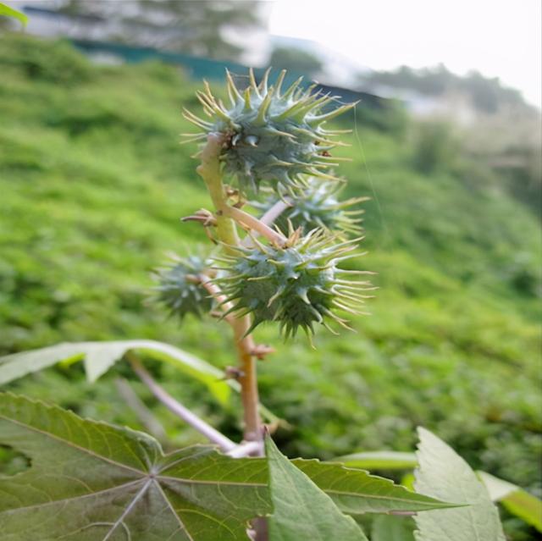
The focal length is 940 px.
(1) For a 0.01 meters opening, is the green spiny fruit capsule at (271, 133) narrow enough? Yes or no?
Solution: No
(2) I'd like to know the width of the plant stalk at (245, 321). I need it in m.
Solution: 0.003 meters
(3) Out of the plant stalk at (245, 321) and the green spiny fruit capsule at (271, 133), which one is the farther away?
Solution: The plant stalk
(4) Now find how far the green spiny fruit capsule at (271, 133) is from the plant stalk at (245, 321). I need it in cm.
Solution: 4.5 centimeters
